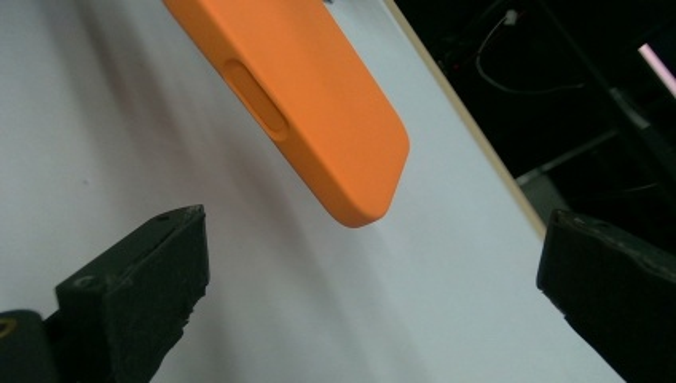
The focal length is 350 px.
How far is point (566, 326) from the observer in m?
0.316

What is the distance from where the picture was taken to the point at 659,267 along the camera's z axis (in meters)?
0.062

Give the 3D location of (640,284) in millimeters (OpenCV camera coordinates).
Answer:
(56, 17, 64)

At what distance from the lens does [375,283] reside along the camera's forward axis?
0.672 ft

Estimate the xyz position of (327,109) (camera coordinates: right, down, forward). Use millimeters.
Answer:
(-3, -27, 113)

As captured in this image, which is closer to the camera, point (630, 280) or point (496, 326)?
point (630, 280)

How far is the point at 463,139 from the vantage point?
0.383 metres

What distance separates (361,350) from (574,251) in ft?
0.416

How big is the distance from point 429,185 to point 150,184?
0.214m

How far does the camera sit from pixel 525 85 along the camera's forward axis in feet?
4.289

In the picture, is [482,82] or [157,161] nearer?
[157,161]

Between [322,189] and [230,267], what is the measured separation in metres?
0.077

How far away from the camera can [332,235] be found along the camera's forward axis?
202mm

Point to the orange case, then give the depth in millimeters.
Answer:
(319,96), 113 millimeters

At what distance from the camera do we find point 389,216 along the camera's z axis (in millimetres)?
242

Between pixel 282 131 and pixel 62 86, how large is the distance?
0.121m

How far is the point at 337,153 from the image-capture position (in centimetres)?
10.7
